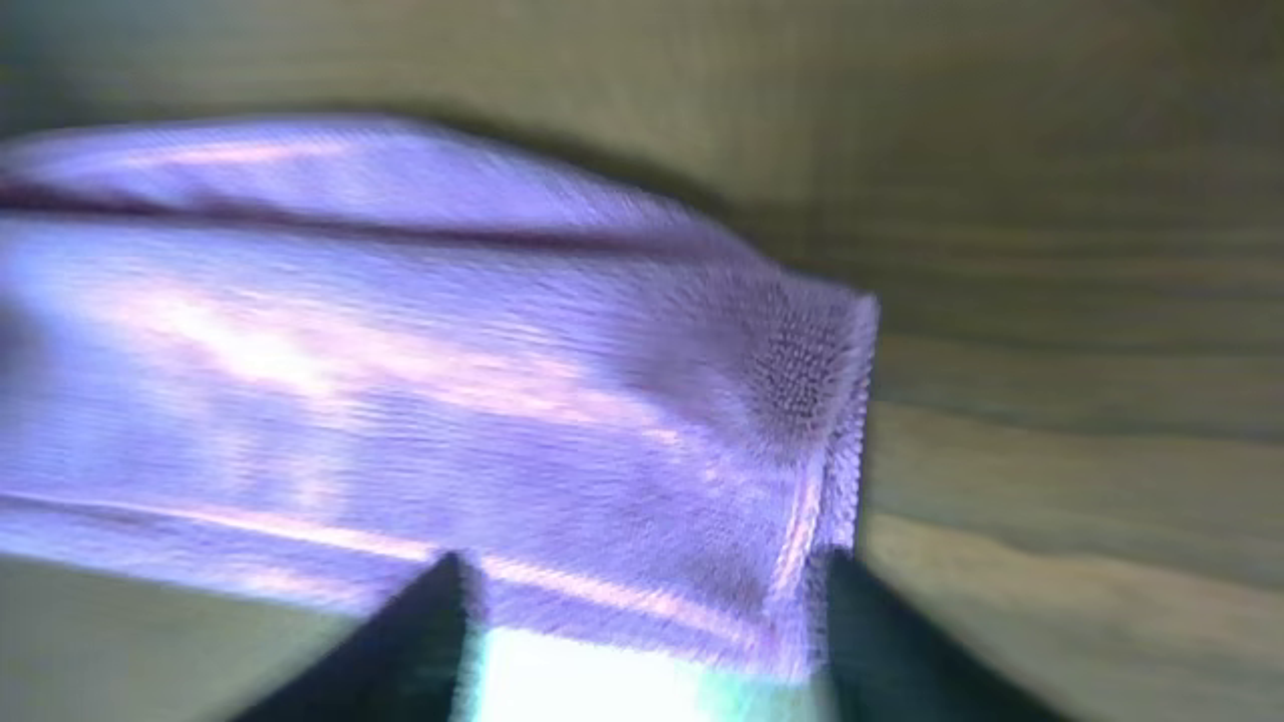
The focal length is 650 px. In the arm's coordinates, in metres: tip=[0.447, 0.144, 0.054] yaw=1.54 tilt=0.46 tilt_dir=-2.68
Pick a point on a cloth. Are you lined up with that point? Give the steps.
Cloth: pixel (386, 347)
Spot straight below the gripper: (692, 507)
Error right in the picture ≈ -0.075 m
Error up in the picture ≈ 0.036 m
Picture right, in the arm's axes = (cos(yaw), sin(yaw)) = (cos(1.54), sin(1.54)) = (0.031, 1.000)
Picture up, in the arm's axes = (-sin(yaw), cos(yaw)) = (-1.000, 0.031)
Move = error right × picture right + error up × picture up = -0.075 × (0.031, 1.000) + 0.036 × (-1.000, 0.031) = (-0.038, -0.074) m
Target = tip + move = (0.447, 0.144) + (-0.038, -0.074) = (0.409, 0.070) m
Distance to move = √((-0.038)² + (-0.074)²) = 0.083 m
Lined up (within 0.02 m)? 0.083 ≥ 0.02, so no
